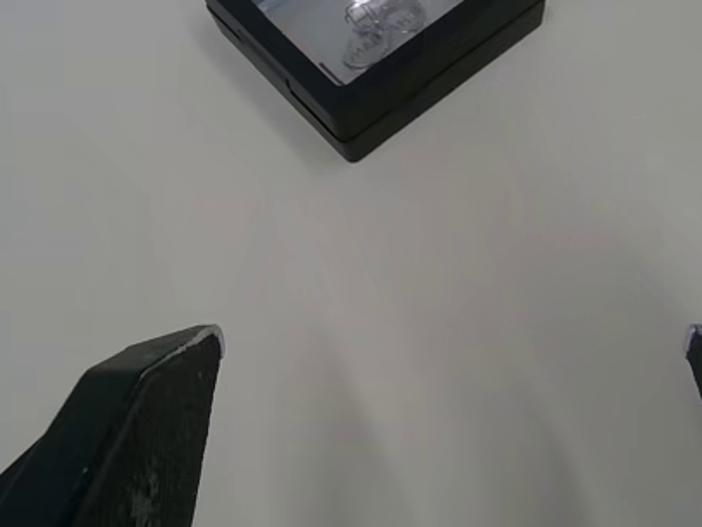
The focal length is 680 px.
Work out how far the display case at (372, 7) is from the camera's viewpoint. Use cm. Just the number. 18.7
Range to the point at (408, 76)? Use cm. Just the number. 16.6
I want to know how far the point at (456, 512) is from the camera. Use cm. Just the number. 13.3
